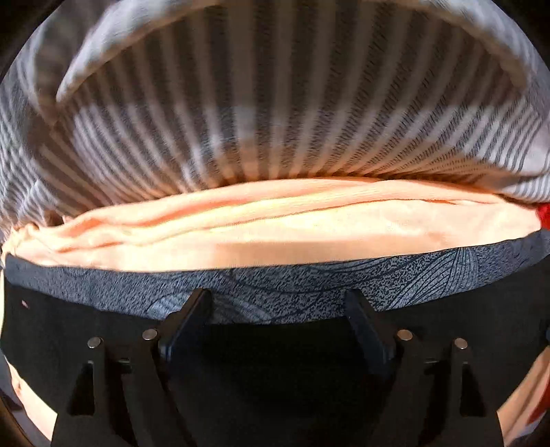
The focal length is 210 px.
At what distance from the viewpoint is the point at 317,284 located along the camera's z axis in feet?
0.338

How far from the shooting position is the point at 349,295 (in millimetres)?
101

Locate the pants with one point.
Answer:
(275, 378)

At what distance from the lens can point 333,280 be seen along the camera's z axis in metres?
0.102

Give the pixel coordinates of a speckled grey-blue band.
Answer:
(309, 292)

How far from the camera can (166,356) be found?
62mm

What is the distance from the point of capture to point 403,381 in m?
0.046

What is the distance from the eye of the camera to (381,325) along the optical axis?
7.7cm
